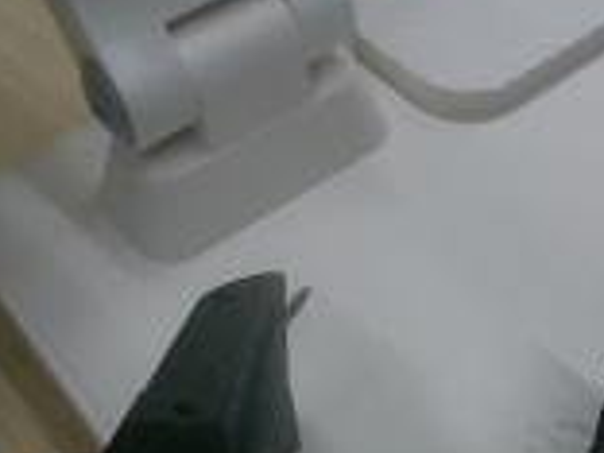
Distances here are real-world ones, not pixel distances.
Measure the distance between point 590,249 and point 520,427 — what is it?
0.108 feet

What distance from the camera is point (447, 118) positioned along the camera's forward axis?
0.476 ft

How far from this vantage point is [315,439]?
0.109 metres

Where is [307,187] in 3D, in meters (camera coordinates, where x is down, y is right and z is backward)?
(-0.006, 0.001, -0.137)

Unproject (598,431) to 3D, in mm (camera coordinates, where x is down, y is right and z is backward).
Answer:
(26, 38, -104)

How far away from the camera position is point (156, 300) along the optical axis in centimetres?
12.6

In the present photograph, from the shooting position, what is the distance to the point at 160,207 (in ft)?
0.415

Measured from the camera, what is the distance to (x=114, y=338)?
122 millimetres

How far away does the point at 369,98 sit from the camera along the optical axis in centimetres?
13.9

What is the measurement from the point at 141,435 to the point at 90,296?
6.2 centimetres

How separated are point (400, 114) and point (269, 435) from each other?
0.078 m

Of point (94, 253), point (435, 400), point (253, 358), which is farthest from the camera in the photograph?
point (94, 253)

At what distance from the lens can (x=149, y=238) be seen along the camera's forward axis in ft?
0.424

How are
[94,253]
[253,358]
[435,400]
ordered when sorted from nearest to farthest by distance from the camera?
[253,358], [435,400], [94,253]

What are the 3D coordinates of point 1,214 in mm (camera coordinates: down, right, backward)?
(-2, -47, -138)

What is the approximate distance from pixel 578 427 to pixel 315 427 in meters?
0.035

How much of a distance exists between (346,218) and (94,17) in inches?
1.83

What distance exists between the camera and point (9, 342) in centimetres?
14.3

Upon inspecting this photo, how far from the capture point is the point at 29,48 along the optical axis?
19.9 cm

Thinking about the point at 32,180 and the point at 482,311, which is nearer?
the point at 482,311

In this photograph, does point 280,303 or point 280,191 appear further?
point 280,191

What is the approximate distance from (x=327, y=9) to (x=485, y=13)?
4.5 cm

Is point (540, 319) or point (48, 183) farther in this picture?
point (48, 183)
